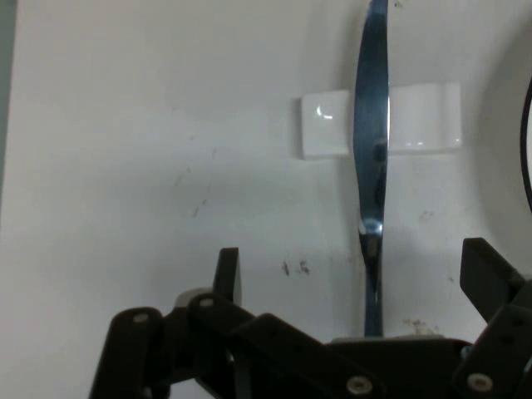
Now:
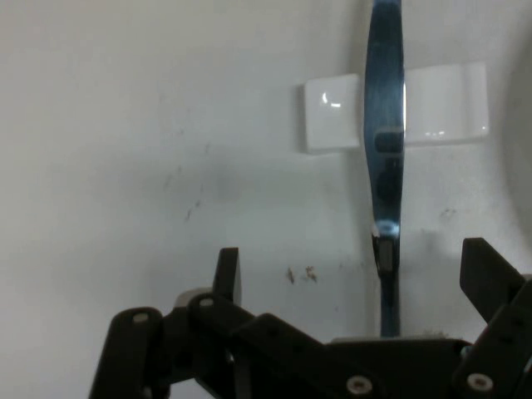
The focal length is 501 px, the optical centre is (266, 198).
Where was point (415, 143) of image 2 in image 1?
[397, 152]
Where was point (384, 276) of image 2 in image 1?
[369, 268]
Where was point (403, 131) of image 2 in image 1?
[387, 142]
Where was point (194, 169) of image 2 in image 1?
[200, 172]
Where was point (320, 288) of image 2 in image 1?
[312, 281]
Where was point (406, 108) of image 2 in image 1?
[390, 121]
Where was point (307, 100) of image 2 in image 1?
[303, 112]
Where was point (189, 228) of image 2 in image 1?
[195, 225]
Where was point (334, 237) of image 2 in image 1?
[325, 235]
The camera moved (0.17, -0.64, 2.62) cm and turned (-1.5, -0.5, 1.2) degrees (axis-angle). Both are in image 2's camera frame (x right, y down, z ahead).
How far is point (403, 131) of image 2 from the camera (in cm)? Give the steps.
Same point in image 1: (387, 142)
Lens distortion: small
With the camera's turn undone = (387, 142) rotated by (1.5, 0.5, -1.2) degrees = (391, 126)
Parallax in x = 391 - 403 = -12 px
Pixels from centre = 391 - 266 = 125 px
Depth = (focal length × move right - pixels from centre × move ahead) / parallax = (501 × 0.17 - 125 × 2.62) / (-12) = (85.17 - 327.5) / (-12) = -242.33 / (-12) = 20.2 cm
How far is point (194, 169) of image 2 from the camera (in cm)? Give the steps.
Same point in image 1: (200, 172)
Lens distortion: small
With the camera's turn undone = (200, 172) rotated by (1.5, 0.5, -1.2) degrees = (204, 160)
Parallax in x = 204 - 194 = 10 px
Pixels from centre = 204 - 266 = -62 px
Depth = (focal length × move right - pixels from centre × move ahead) / parallax = (501 × 0.17 - (-62) × 2.62) / 10 = (85.17 - (-162.44)) / 10 = 247.61 / 10 = 24.8 cm
